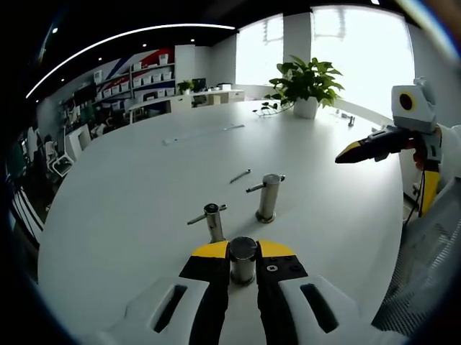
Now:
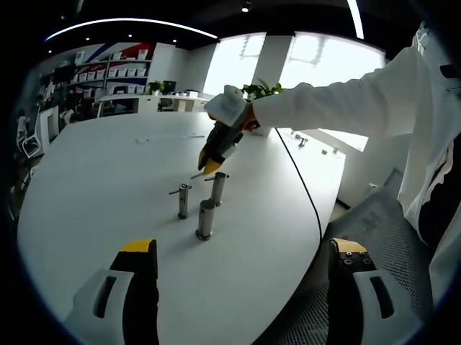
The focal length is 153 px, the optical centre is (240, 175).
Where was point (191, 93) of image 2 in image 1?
[223, 86]
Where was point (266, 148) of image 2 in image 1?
[315, 131]
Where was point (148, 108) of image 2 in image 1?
[181, 107]
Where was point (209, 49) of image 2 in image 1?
[230, 41]
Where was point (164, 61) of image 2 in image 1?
[188, 61]
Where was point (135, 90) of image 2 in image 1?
[166, 94]
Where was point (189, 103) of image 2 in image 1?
[224, 96]
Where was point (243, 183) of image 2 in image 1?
[301, 181]
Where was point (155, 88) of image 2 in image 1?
[185, 88]
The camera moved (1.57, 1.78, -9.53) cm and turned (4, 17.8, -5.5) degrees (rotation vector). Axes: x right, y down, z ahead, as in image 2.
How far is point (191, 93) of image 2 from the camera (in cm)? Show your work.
Match in image 1: (223, 86)
Lens distortion: too large to triangulate
Estimated depth ≈ 327.9 cm
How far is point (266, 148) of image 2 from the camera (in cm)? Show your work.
Match in image 1: (315, 131)
Lens distortion: too large to triangulate
Estimated depth ≈ 72.5 cm
